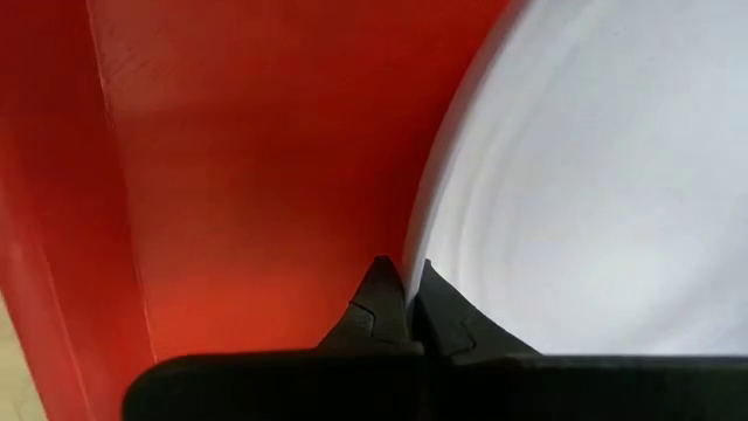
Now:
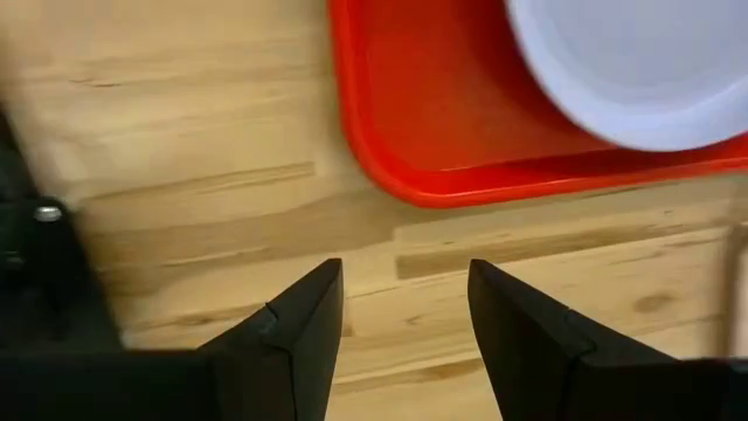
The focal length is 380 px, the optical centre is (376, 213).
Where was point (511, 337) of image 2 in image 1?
on the gripper
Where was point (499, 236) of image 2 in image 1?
out of view
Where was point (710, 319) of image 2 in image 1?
out of view
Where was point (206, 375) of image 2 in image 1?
on the gripper
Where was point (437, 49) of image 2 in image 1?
[291, 284]
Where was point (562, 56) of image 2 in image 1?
[497, 295]
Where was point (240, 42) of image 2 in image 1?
out of view
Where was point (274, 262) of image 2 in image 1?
out of view
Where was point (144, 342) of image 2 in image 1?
out of view
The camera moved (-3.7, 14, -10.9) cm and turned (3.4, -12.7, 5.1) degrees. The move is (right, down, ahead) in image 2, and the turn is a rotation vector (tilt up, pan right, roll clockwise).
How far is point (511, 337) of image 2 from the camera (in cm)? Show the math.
Same point in image 1: it moves with the camera, so can't triangulate
Depth ≈ 7.9 cm
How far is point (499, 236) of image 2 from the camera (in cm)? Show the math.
Same point in image 1: out of view, so can't triangulate
Depth ≈ 29.9 cm
